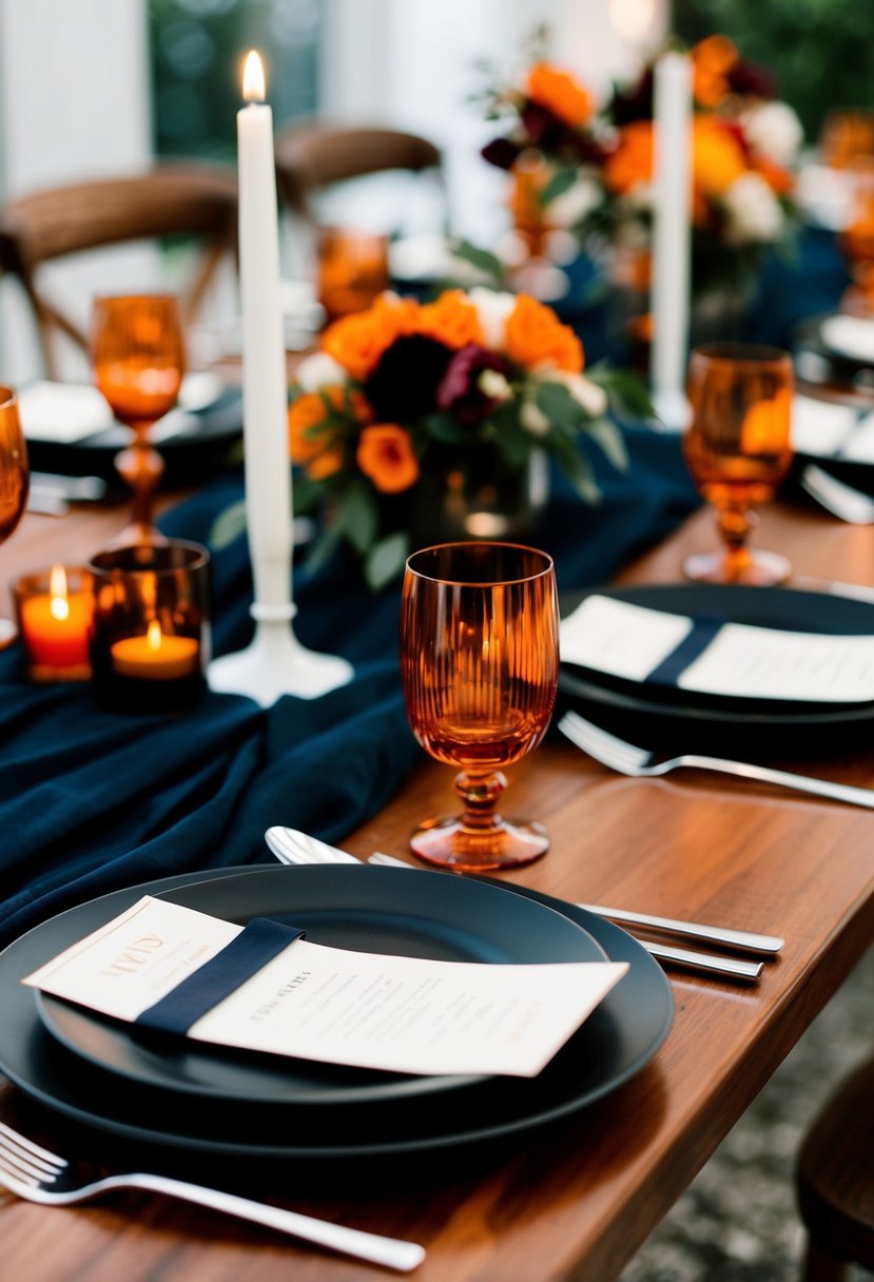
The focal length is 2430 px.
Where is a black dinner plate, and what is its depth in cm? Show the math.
Pixel: (331, 925)
Endpoints: (70, 1048), (565, 917)
Apparent size = sqrt((565 - 70)**2 + (1048 - 917)**2) = 512 px
Actual size ~ 22.7 cm
Depth = focal length * actual size / apparent size = 2430 * 22.7 / 512 = 107.7 cm
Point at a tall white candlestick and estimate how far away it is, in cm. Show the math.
Pixel: (266, 429)
Endpoints: (250, 55), (275, 696)
Apparent size = sqrt((275 - 250)**2 + (696 - 55)**2) = 641 px
Actual size ~ 36.5 cm
Depth = focal length * actual size / apparent size = 2430 * 36.5 / 641 = 138.4 cm
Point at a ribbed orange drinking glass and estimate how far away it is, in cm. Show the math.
Pixel: (479, 688)
Endpoints: (479, 871), (481, 542)
Apparent size = sqrt((481 - 479)**2 + (871 - 542)**2) = 329 px
Actual size ~ 15.9 cm
Depth = focal length * actual size / apparent size = 2430 * 15.9 / 329 = 117.4 cm
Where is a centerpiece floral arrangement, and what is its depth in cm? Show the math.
Pixel: (438, 414)
Endpoints: (298, 470), (619, 373)
Apparent size = sqrt((619 - 298)**2 + (470 - 373)**2) = 335 px
Actual size ~ 21.7 cm
Depth = focal length * actual size / apparent size = 2430 * 21.7 / 335 = 157.4 cm
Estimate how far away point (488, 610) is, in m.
1.145
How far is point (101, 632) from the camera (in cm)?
135.0
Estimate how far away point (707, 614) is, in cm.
149.5
